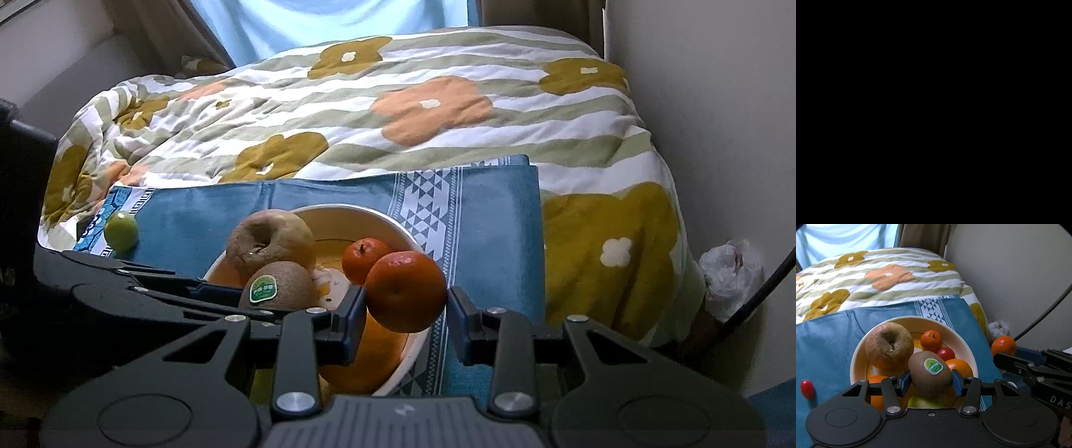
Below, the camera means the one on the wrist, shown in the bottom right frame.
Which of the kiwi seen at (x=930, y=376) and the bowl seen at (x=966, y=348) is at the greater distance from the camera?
bowl
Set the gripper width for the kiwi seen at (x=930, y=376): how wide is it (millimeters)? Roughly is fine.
44
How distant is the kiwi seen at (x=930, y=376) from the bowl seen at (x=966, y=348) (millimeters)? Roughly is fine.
120
